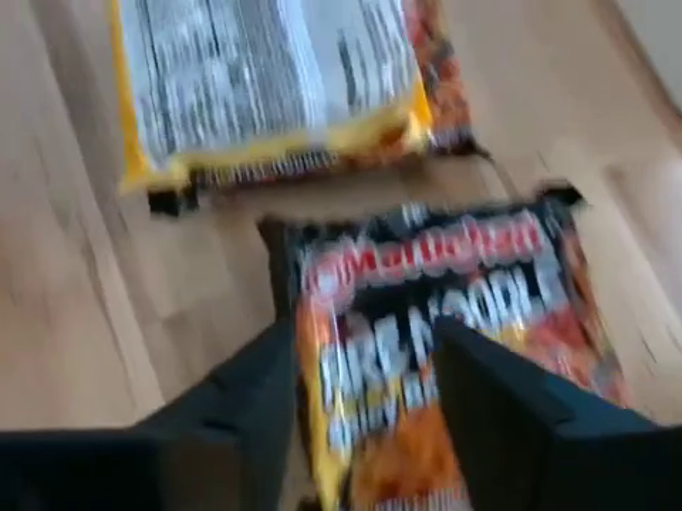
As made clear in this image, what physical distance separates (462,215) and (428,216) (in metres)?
0.014

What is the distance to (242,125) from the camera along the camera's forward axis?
0.155 meters

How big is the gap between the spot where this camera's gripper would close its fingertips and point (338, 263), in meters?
0.065

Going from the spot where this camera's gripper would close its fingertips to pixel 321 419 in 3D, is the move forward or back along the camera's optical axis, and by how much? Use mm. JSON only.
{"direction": "forward", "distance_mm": 49}

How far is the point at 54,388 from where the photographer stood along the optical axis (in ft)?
0.603

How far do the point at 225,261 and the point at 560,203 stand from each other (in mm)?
141

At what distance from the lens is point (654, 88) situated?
0.779 ft

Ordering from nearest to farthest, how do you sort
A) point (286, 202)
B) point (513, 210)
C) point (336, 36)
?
point (336, 36) → point (513, 210) → point (286, 202)

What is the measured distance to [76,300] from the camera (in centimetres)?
19.2

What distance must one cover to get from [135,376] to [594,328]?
182mm

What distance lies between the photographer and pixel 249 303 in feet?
0.649

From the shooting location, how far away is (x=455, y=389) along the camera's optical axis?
0.090m

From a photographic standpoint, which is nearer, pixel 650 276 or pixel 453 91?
pixel 453 91

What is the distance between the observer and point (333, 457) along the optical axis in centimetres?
15.6

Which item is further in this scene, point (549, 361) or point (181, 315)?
point (181, 315)

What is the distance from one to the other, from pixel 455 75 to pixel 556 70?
0.077 meters

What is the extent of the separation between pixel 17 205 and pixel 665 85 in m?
0.315

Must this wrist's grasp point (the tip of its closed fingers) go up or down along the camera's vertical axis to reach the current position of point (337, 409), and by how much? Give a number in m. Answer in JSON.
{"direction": "down", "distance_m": 0.035}

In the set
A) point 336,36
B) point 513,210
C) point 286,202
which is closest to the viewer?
point 336,36

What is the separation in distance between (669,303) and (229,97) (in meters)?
0.209

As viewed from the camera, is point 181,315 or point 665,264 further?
point 665,264

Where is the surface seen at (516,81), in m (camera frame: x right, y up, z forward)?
(0.087, 0.087, 0.233)

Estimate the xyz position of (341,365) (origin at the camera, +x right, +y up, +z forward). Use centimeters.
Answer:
(0.0, -3.9, 16.3)

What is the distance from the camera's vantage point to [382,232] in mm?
178

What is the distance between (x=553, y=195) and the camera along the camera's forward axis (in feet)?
0.674

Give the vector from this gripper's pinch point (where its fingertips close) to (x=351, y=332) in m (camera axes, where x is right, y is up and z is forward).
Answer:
(-0.003, -0.009, 0.057)

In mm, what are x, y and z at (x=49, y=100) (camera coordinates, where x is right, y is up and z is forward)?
(-138, 73, 211)
